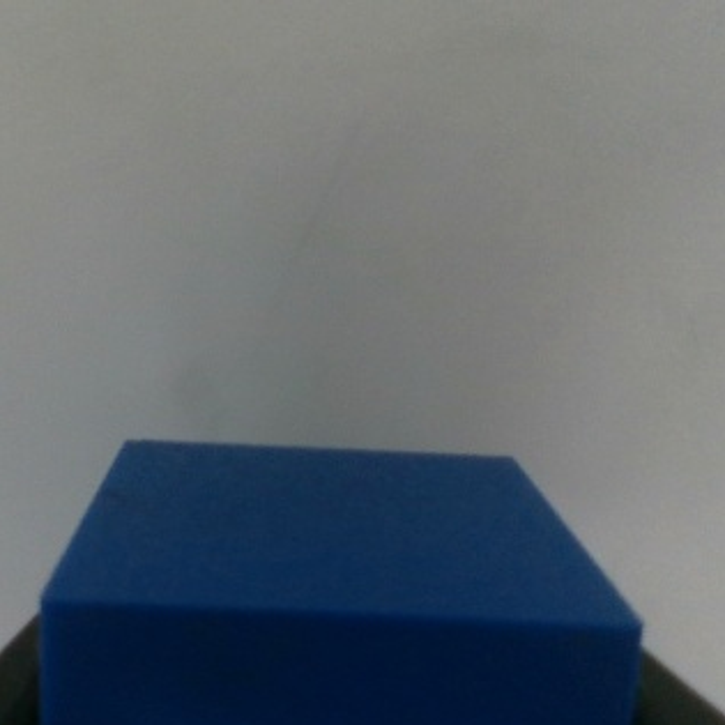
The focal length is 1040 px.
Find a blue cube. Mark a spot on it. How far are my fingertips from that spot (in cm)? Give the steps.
Where the fingertips would meet: pixel (313, 689), depth ≈ 11.9 cm
Blue cube: pixel (339, 624), depth ≈ 9.7 cm
Forward = object depth - fingertip depth = 9.7 - 11.9 = -2.2 cm
Right of the fingertips ≈ 0.1 cm
Down from the fingertips ≈ -1.2 cm
Distance = √(forward² + right² + down²) = √((-2.2)² + 0.1² + (-1.2)²) = 2.5 cm
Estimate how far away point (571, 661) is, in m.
0.096
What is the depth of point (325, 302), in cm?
17.9
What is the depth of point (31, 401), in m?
0.185
